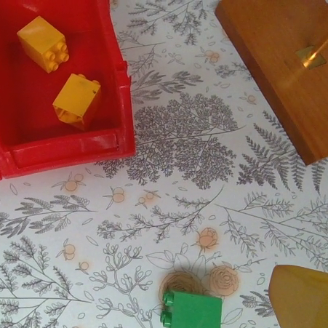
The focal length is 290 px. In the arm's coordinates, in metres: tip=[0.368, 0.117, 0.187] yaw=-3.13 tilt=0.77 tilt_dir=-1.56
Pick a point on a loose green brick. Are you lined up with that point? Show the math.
Loose green brick: at (191, 315)
Spot straight below the gripper: (127, 275)
Error right in the image ≈ 0.050 m
Error up in the image ≈ -0.030 m
Image right, in the arm's axes = (cos(yaw), sin(yaw)) = (cos(-3.13), sin(-3.13)) = (-1.000, -0.012)
Image up, in the arm's axes = (-sin(yaw), cos(yaw)) = (0.012, -1.000)
Move = error right · image right + error up · image up = 0.050 · (-1.000, -0.012) + (-0.030) · (0.012, -1.000) = (-0.050, 0.029) m
Target = tip + move = (0.368, 0.117) + (-0.050, 0.029) = (0.318, 0.146) m
Distance to move = √((-0.050)² + 0.029²) = 0.058 m
Lined up (within 0.02 m)? 0.058 ≥ 0.02, so no
